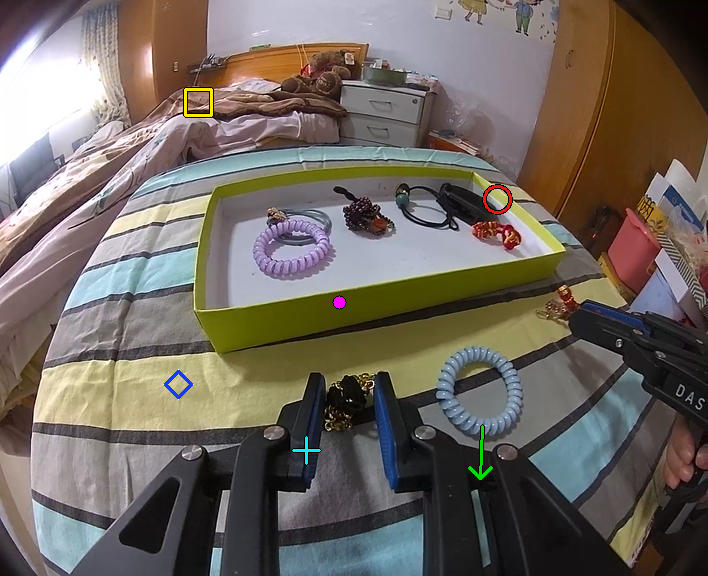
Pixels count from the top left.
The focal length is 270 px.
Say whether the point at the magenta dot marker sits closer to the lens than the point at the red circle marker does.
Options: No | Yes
Yes
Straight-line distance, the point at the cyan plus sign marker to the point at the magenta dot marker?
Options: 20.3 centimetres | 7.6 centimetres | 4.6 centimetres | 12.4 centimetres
7.6 centimetres
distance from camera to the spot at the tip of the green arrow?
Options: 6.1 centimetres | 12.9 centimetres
6.1 centimetres
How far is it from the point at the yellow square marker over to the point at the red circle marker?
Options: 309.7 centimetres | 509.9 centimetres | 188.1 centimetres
188.1 centimetres
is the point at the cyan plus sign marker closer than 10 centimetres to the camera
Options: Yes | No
Yes
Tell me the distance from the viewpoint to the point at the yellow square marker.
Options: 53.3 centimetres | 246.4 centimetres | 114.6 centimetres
114.6 centimetres
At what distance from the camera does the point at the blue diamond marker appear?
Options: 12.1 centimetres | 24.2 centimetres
12.1 centimetres
